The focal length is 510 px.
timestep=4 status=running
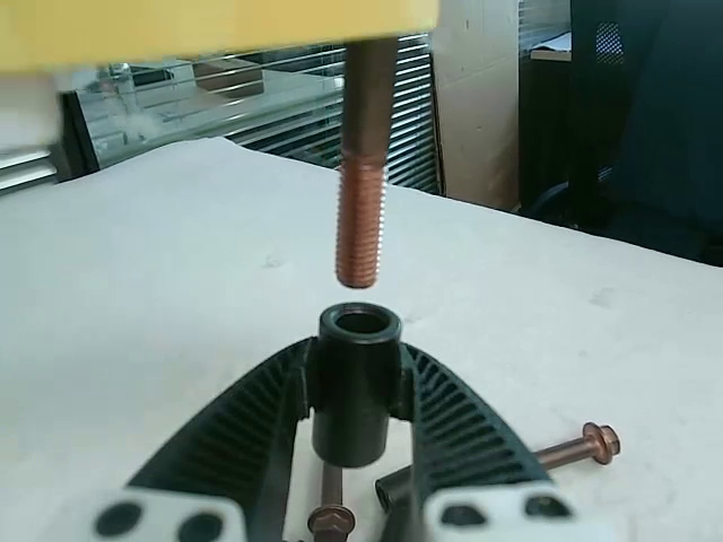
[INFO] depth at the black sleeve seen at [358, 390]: 13.0 cm
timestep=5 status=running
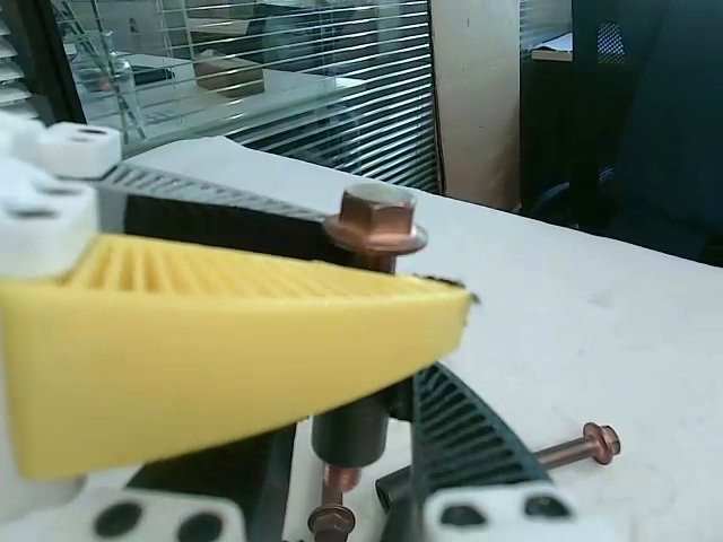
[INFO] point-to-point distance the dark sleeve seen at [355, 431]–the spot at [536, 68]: 221.6 cm
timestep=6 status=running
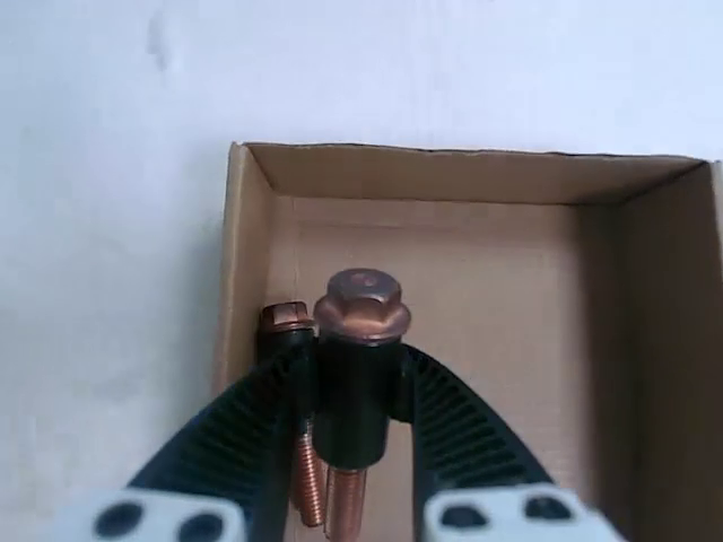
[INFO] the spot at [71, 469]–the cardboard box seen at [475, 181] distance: 18.0 cm
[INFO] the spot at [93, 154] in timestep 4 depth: 73.0 cm
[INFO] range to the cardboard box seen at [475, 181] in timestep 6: 18.6 cm
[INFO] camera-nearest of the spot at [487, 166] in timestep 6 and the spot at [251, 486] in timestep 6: the spot at [251, 486] in timestep 6
